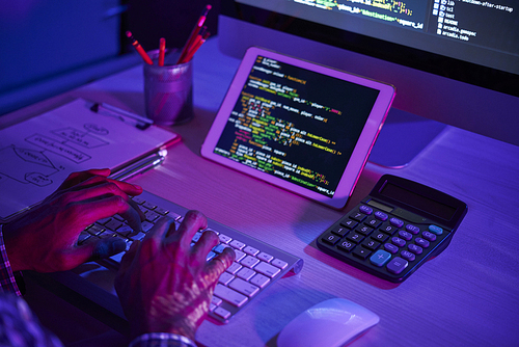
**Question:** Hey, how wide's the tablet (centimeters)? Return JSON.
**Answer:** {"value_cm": 15.3}

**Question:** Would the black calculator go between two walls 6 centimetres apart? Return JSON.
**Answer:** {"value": false}

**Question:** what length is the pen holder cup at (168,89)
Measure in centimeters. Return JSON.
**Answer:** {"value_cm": 9.9}

